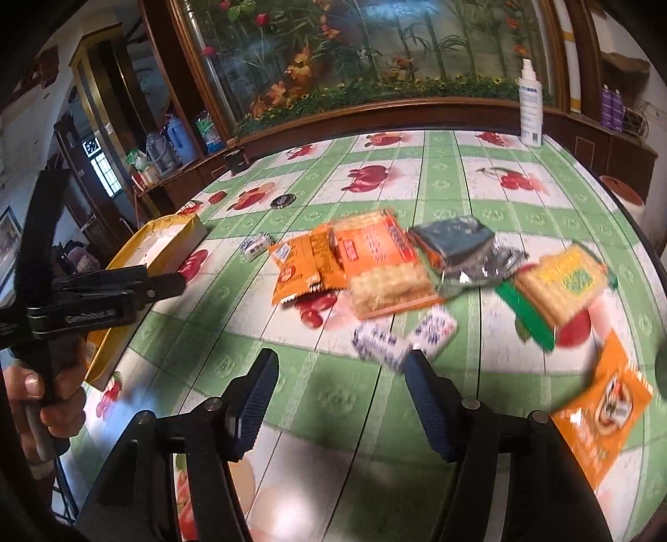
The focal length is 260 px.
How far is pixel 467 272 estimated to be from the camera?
0.15m

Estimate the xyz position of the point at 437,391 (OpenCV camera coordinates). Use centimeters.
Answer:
(3.5, 3.8, 8.3)

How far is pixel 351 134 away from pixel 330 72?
34.6 centimetres

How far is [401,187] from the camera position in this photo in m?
0.29

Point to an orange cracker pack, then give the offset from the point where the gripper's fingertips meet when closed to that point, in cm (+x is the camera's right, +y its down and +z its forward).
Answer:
[382,267], offset (2.8, -5.1, 4.9)

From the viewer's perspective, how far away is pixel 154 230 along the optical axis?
396 millimetres

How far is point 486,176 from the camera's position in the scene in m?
0.27

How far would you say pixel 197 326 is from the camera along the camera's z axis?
0.22 metres

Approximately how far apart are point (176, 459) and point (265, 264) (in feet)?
0.66

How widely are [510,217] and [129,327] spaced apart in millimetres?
448

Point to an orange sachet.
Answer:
(600,412)

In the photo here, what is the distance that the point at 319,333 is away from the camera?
17.7cm

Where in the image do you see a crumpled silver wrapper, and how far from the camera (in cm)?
(463, 249), 16.2 cm

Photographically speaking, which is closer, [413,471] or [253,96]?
[413,471]

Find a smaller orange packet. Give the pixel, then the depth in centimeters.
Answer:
(300, 267), 20.3 centimeters

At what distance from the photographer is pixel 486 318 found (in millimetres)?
150

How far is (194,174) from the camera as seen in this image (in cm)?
124.8

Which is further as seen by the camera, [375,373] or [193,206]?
[193,206]

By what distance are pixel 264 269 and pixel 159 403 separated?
16.7 cm

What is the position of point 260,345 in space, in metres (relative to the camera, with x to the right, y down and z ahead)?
(-0.060, 0.044, 0.184)

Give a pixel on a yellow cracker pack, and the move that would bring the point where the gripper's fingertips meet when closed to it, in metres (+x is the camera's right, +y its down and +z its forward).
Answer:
(560, 284), offset (0.147, -0.039, -0.004)

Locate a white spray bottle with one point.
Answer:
(530, 104)

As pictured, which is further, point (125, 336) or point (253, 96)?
point (253, 96)
